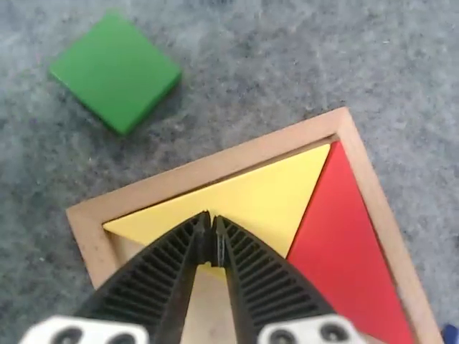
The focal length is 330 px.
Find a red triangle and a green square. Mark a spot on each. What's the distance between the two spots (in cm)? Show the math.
Red triangle: pixel (338, 236), depth ≈ 15.4 cm
Green square: pixel (115, 71), depth ≈ 13.4 cm
Gap in the image plane ≈ 12.2 cm
Depth gap = 15.4 - 13.4 = 2.0 cm
Straight-line distance = √(gap in the image plane² + depth gap²) = √(12.2² + 2.0²) = 12.4 cm
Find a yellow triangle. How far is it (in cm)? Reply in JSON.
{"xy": [247, 197], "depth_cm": 14.7}
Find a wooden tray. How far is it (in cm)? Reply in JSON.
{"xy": [215, 168], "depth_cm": 14.6}
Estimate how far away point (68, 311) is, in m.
0.131
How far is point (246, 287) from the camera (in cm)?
9.3
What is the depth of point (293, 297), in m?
0.087
